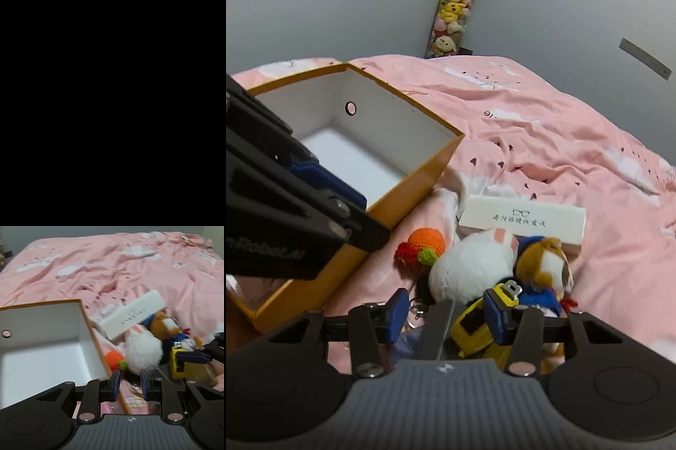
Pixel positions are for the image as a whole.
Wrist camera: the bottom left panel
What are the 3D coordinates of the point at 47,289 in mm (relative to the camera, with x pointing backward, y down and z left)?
(-455, -160, 221)

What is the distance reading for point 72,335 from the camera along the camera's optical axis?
0.324 metres

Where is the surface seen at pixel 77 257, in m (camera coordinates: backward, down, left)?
(-0.524, -0.317, 0.146)

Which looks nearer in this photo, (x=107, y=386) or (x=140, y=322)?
(x=107, y=386)

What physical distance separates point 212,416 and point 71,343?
1.017ft

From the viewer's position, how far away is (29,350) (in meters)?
0.299

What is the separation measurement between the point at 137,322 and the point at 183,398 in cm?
25.0

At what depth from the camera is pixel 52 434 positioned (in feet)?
0.153

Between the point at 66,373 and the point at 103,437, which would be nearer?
the point at 103,437

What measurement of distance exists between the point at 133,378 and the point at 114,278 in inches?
12.20

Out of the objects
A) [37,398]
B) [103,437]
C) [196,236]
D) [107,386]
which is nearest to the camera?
[103,437]

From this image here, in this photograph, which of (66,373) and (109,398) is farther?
(66,373)

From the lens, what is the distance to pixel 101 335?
1.075 feet

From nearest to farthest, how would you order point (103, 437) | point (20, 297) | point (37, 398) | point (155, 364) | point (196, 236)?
point (103, 437) → point (37, 398) → point (155, 364) → point (20, 297) → point (196, 236)

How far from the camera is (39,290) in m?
0.444

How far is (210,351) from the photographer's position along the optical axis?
7.16 inches

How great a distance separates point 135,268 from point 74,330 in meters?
0.309

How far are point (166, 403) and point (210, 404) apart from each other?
24mm

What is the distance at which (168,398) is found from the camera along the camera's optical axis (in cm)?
7.4

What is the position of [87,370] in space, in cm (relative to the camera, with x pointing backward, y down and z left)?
(-29.0, 6.5, 5.0)

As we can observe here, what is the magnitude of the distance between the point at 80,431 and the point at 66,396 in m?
0.031

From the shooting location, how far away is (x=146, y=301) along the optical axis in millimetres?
337

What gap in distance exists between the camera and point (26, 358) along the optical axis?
28.6 centimetres
